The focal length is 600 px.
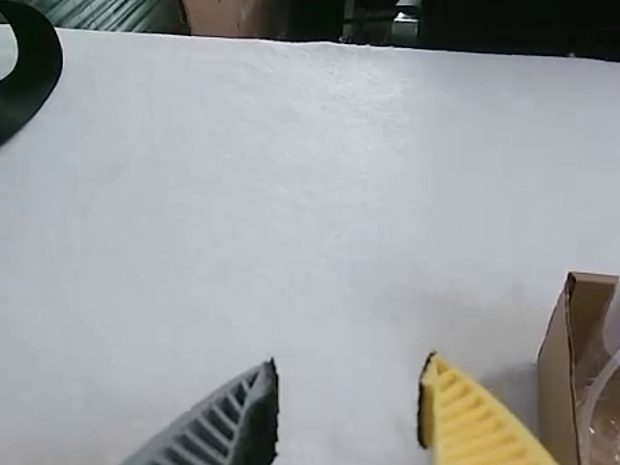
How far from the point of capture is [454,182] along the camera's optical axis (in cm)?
36.0

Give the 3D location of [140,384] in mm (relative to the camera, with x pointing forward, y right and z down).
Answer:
(265, -75, 67)

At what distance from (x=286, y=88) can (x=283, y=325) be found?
0.216 metres

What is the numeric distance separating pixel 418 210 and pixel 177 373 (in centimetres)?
16.1

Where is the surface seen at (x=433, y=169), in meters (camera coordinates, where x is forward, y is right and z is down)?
(0.369, 0.076, -0.039)

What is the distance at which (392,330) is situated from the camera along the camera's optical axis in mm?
282

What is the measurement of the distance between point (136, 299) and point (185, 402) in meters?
0.067

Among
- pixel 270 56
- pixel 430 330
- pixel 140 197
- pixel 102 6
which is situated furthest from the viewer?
pixel 102 6

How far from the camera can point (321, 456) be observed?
238 millimetres

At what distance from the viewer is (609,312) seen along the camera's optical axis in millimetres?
188

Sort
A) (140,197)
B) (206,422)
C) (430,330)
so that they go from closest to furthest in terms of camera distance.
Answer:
(206,422) < (430,330) < (140,197)

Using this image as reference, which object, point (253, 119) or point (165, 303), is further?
point (253, 119)

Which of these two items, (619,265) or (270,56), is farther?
(270,56)

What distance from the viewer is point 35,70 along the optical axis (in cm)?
45.3

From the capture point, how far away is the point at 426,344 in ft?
0.903

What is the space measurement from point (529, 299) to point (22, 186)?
0.299 meters

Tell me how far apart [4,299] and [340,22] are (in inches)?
62.86

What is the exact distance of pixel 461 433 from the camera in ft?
0.361

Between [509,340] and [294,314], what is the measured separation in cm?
10.1

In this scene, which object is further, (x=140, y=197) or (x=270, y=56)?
(x=270, y=56)

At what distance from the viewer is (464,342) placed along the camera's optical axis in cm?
27.5

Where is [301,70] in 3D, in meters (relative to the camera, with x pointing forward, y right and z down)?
(0.461, -0.006, -0.122)

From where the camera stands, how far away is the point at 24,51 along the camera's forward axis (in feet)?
1.506
